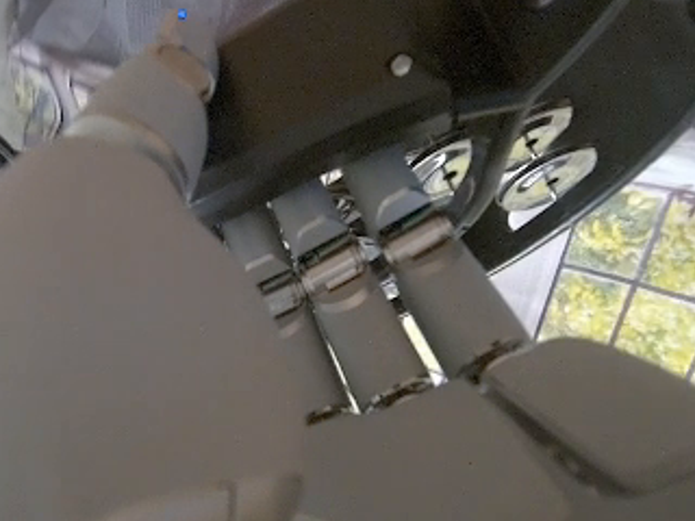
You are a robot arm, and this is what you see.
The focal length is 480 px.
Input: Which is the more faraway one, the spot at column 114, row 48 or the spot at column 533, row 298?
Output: the spot at column 114, row 48
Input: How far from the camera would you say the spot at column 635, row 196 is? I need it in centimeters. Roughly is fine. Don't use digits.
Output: forty-three centimetres
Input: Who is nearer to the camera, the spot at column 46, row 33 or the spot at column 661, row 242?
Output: the spot at column 661, row 242
